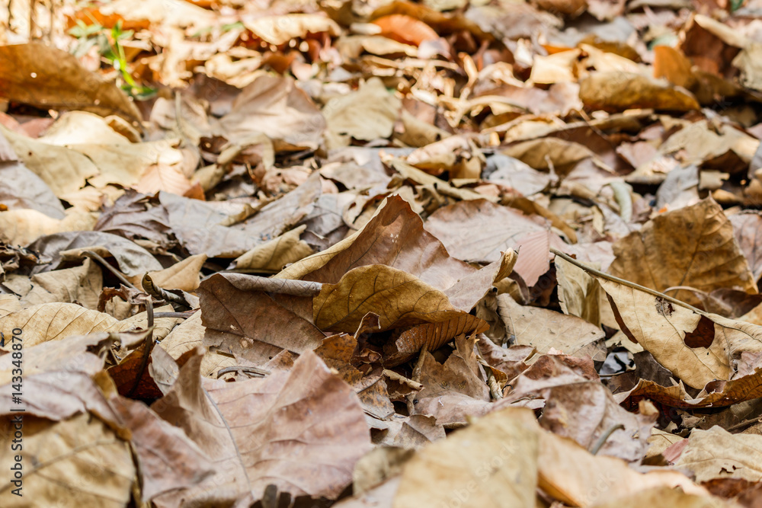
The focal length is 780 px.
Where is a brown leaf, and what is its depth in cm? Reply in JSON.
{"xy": [385, 249], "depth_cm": 40.8}
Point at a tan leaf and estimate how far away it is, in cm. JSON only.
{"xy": [270, 431], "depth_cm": 32.0}
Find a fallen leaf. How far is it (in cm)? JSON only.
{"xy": [685, 254], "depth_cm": 49.0}
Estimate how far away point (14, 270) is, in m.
0.46
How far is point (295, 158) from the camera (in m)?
0.67
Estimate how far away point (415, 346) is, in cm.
39.6
